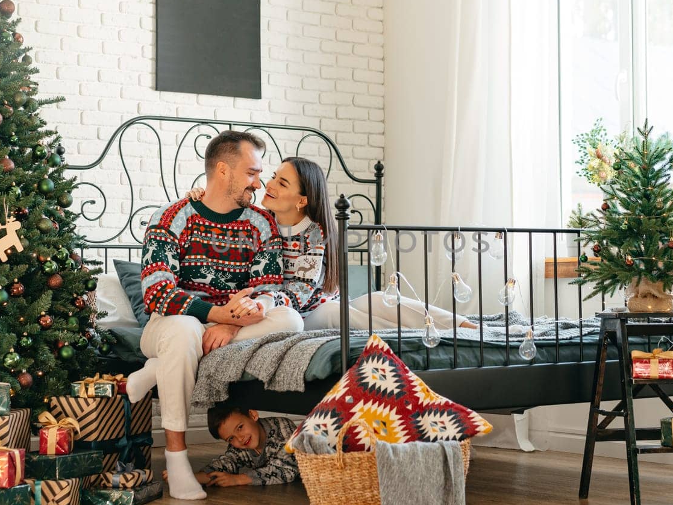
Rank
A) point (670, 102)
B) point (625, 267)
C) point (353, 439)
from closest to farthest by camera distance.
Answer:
point (353, 439), point (625, 267), point (670, 102)

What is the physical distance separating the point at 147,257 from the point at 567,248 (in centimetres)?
184

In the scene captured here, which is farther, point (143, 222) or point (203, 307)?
point (143, 222)

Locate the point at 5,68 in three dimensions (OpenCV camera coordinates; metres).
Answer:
(-1.01, -0.56, 3.35)

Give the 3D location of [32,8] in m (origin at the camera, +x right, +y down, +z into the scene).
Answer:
(-1.22, -0.98, 4.38)

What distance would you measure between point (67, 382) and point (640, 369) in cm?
170

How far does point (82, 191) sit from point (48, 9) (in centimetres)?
75

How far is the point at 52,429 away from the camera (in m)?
3.06

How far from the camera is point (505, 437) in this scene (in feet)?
14.4

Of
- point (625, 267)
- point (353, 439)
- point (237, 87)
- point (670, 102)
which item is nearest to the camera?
point (353, 439)

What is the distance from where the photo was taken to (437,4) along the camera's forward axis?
5.01m

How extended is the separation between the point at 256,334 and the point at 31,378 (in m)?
0.68

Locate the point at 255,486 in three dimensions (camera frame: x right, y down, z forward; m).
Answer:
(-0.25, 0.73, 3.42)

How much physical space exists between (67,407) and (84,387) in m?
0.08

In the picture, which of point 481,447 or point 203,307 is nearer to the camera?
point 203,307

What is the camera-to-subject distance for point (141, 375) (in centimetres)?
320

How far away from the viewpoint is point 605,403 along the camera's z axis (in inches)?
155

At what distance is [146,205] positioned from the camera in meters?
4.59

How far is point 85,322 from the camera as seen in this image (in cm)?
347

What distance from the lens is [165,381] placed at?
310 cm

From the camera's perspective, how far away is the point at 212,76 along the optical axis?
4.79 metres

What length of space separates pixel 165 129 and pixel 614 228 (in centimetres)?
224

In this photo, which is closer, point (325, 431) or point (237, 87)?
point (325, 431)
